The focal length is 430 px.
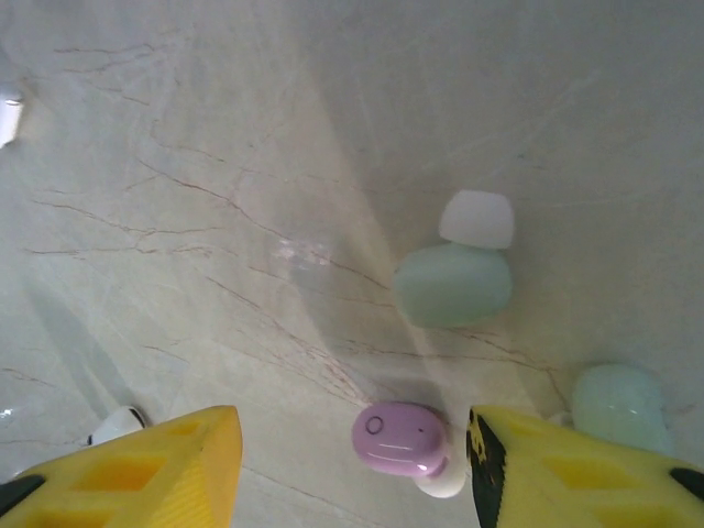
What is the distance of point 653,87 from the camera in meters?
0.062

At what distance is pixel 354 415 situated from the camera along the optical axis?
0.112 metres

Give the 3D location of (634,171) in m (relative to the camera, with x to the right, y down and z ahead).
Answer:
(0.045, -0.015, 0.067)

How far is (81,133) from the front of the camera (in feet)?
0.364

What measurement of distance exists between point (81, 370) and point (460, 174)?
15.4 centimetres

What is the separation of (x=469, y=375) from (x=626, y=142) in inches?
2.12

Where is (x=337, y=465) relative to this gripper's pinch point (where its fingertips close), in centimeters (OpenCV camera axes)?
(-0.4, 2.2, 3.0)

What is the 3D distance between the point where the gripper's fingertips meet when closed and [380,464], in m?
0.012

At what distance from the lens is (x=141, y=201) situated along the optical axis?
11.2 centimetres

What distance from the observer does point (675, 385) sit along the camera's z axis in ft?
0.254

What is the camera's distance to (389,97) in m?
0.077

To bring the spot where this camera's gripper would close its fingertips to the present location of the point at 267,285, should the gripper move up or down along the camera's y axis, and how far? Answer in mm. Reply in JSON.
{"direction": "up", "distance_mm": 30}

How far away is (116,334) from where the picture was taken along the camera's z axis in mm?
141

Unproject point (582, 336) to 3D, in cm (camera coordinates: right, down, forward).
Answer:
(4.4, 1.3, 8.1)

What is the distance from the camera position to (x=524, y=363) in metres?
0.088

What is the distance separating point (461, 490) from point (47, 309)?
147mm

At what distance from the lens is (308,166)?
89 millimetres

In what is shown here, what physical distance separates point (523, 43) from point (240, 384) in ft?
0.355

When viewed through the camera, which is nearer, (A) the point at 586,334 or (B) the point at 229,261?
(A) the point at 586,334

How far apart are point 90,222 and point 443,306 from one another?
0.105 metres

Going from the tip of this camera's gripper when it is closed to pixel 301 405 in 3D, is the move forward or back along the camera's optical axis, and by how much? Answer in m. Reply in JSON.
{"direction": "forward", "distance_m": 0.026}

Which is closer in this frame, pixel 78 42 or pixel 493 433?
pixel 493 433

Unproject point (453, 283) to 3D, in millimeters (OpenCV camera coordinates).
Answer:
(18, 3, 73)

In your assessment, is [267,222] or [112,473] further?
[267,222]

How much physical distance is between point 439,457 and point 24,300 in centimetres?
15.3
